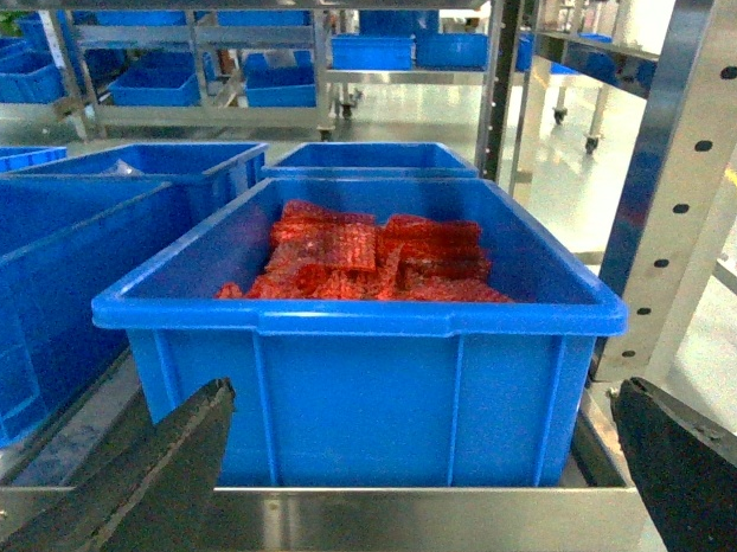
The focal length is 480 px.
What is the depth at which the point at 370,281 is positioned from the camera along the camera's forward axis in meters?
0.580

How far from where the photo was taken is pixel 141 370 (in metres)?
0.332

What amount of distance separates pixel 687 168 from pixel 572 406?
0.677 ft

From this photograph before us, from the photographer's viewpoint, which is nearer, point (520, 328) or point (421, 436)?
point (520, 328)

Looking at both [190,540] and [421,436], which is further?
[421,436]

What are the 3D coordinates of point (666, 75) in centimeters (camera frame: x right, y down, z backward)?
(22.7, -15.3, -35.7)

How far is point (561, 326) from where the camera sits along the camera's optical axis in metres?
0.291

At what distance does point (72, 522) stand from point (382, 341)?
0.248m

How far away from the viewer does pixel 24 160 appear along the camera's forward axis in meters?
1.067

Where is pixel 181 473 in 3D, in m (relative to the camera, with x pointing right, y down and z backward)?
(-0.030, 0.032, -0.077)

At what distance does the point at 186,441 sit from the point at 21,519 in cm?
39.9

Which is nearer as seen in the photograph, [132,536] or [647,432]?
[132,536]

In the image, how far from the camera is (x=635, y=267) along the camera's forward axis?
1.326 ft

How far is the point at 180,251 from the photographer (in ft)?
1.346

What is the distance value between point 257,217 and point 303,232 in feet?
0.232

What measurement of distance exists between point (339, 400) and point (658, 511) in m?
0.256

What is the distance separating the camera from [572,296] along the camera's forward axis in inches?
13.85

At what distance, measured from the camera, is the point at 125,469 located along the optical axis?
0.070m

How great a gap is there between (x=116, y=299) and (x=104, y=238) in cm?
27.4

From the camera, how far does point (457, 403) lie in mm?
323

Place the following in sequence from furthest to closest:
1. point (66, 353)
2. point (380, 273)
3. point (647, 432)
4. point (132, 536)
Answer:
point (380, 273) → point (66, 353) → point (647, 432) → point (132, 536)

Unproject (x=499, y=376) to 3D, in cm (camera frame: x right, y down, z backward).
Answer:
(8.8, 6.8, -31.7)

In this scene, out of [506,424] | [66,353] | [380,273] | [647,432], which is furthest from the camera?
[380,273]
